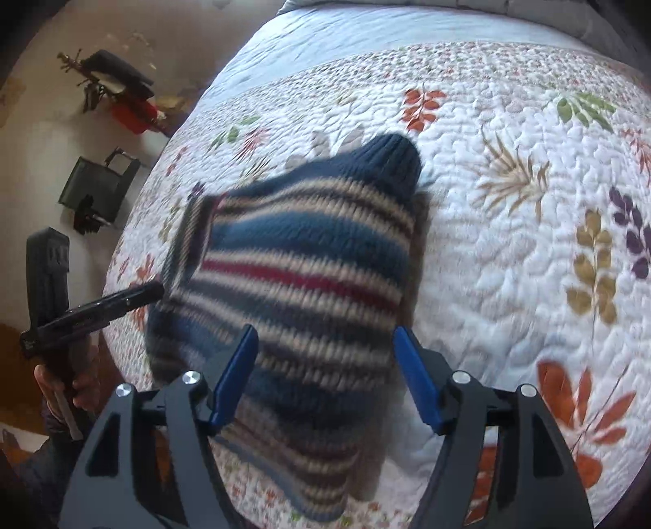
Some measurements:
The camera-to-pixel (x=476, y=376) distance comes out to 13.5 centimeters.
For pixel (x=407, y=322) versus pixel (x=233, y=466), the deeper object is pixel (x=233, y=466).
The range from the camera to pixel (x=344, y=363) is 13.3 centimeters.
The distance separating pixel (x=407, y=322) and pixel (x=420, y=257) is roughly 5.0 centimeters.
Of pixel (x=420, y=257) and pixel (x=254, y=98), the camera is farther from pixel (x=254, y=98).
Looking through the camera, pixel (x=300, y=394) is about 13.0 centimeters away.
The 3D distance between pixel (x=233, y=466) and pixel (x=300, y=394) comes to 22.0 centimeters.
